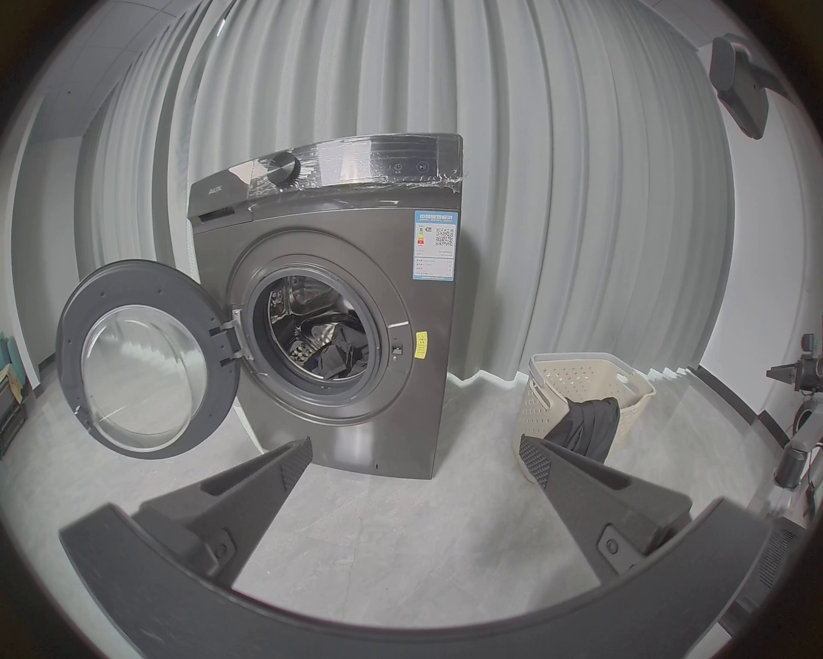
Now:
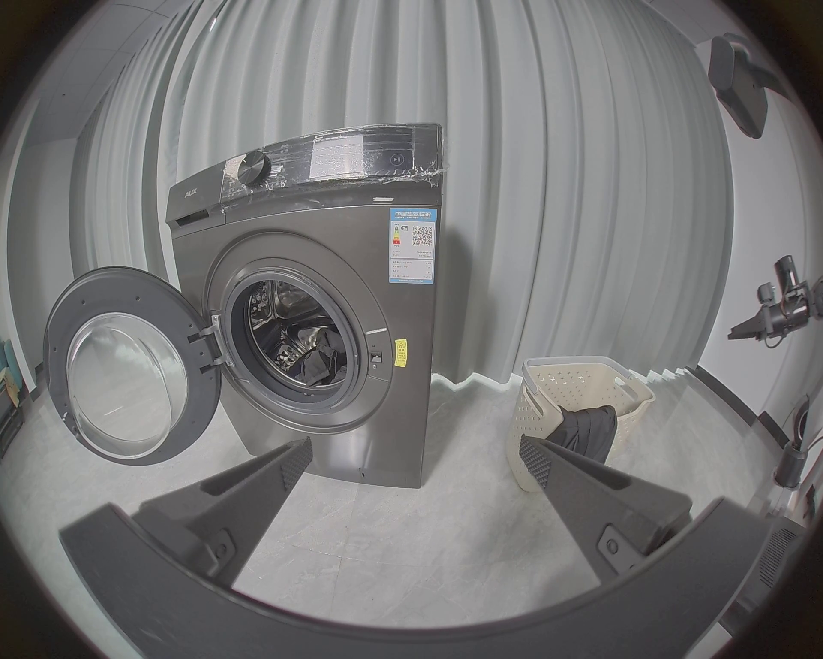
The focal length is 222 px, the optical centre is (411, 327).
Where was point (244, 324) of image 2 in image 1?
[263, 318]
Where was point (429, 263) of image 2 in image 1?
[450, 261]
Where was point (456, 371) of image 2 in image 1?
[463, 368]
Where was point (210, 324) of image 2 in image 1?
[230, 318]
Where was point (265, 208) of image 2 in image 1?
[294, 207]
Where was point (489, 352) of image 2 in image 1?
[496, 350]
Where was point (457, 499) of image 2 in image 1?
[466, 490]
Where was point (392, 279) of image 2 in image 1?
[416, 276]
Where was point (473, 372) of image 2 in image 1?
[480, 369]
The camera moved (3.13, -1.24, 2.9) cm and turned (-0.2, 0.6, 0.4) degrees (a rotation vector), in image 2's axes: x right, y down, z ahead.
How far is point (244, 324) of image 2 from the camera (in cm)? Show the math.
Same point in image 1: (263, 318)
Lens distortion: too large to triangulate
Depth by eye ≈ 45.6 cm
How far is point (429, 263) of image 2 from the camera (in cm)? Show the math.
Same point in image 1: (450, 261)
Lens distortion: small
Without the rotation = (450, 261) rotated by (0.2, -0.6, -0.4) degrees = (447, 260)
Shift in x = 447 − 429 = 18 px
Pixels from centre = 447 − 411 = 36 px
Depth = (focal length × move right − pixels from centre × move ahead) ÷ shift = (222 × 3.13 − 36 × 2.9) ÷ 18 = (694.86 − 104.4) ÷ 18 = 590.46 ÷ 18 = 32.8 cm
